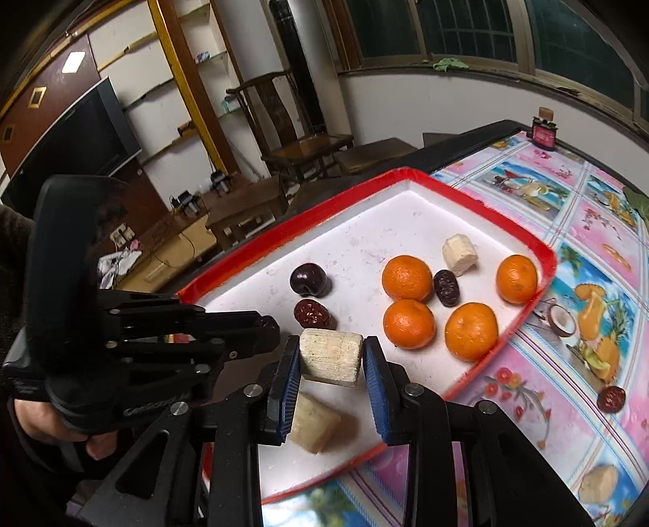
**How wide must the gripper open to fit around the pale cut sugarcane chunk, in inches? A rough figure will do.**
1

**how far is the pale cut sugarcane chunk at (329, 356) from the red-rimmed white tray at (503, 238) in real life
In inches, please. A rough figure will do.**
8

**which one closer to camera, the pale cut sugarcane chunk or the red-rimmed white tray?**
pale cut sugarcane chunk

